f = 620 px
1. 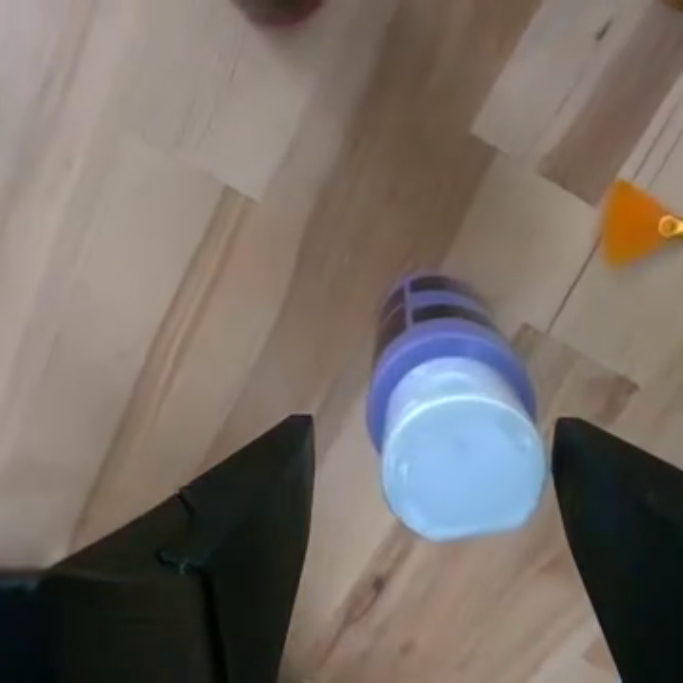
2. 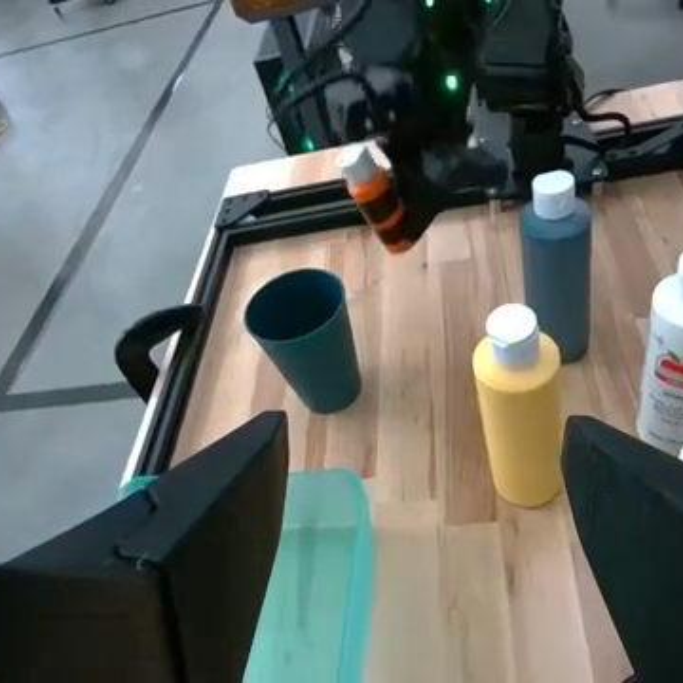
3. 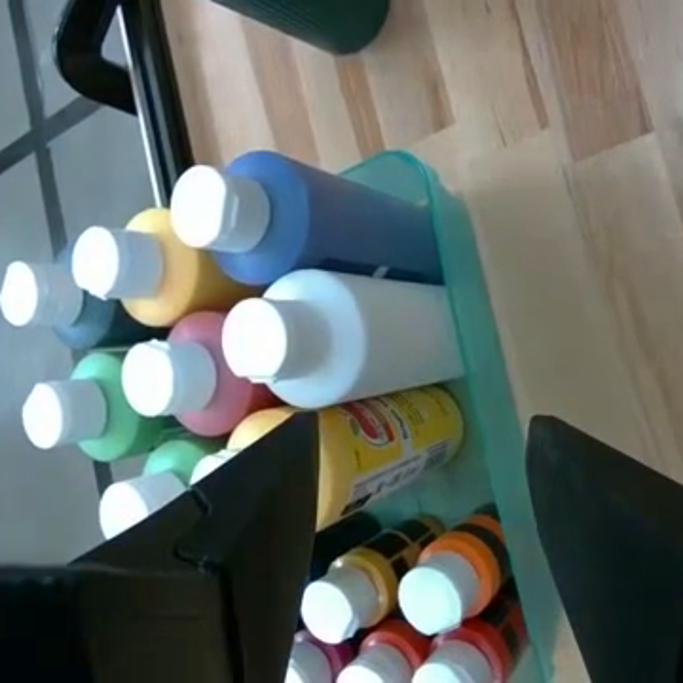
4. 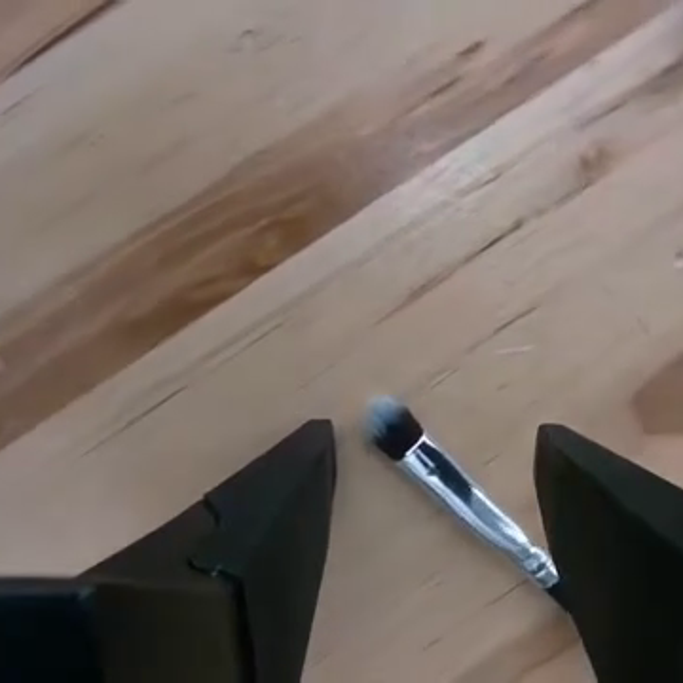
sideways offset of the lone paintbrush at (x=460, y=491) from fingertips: 0.6 centimeters right.
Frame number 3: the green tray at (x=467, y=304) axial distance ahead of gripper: 18.0 centimeters.
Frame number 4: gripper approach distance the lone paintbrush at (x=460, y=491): 0.5 centimeters.
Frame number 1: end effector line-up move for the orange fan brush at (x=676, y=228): 7.9 centimeters right, 2.6 centimeters up.
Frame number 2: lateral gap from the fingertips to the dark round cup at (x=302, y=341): 6.5 centimeters left.
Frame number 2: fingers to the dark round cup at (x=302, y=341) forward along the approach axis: 32.7 centimeters.
